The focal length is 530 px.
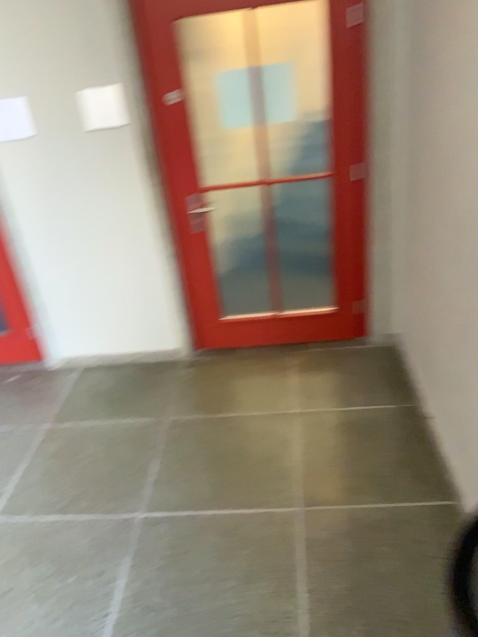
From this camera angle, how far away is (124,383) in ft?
11.1

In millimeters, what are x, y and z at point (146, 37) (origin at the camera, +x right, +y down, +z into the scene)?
(-481, -1445, 2748)

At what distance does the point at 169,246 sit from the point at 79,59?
3.64 ft

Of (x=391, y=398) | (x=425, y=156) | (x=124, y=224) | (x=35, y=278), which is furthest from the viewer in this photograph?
(x=35, y=278)

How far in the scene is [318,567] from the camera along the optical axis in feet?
6.83

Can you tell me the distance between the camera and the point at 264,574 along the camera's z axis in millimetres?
2082

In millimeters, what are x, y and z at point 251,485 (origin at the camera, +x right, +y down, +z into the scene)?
(54, 794, 2504)

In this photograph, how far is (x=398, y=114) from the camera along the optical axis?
2.74 m

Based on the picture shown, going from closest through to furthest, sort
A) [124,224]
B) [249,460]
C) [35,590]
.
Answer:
[35,590] → [249,460] → [124,224]

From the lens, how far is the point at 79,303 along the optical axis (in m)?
3.47

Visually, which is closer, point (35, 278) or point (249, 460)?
point (249, 460)

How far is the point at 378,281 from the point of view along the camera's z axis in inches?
130

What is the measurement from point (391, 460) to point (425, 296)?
81cm

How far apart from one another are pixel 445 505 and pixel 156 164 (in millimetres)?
2274

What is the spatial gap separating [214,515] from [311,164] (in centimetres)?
196

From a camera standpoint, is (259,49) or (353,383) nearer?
(259,49)

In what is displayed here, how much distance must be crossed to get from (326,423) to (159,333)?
1316 mm

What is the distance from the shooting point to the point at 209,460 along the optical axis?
106 inches

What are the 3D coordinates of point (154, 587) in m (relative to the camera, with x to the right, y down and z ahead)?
(-0.34, 1.07, 2.10)

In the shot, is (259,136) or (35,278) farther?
(35,278)

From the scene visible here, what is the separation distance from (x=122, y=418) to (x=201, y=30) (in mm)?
2147

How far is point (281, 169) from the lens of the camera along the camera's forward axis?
3.09 meters

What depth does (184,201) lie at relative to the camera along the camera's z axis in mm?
3145
